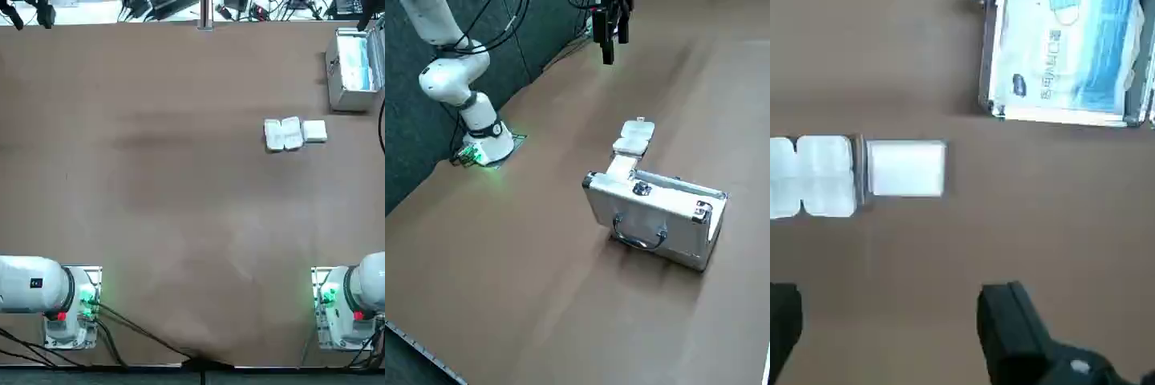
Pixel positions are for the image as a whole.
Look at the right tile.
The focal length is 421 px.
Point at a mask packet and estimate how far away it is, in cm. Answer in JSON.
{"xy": [1066, 27], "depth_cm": 42.9}
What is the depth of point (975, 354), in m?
0.621
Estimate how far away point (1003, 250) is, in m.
0.582
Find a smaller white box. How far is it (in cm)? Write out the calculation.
Location: (905, 167)
Opposite edges: (869, 168), (944, 168)
Size in pixels = 944 - 869 = 75 px
True size ≈ 9.8 cm
Distance from the camera = focal length × true size / size in pixels = 421 × 9.8 / 75 = 55.0 cm
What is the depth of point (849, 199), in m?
0.551
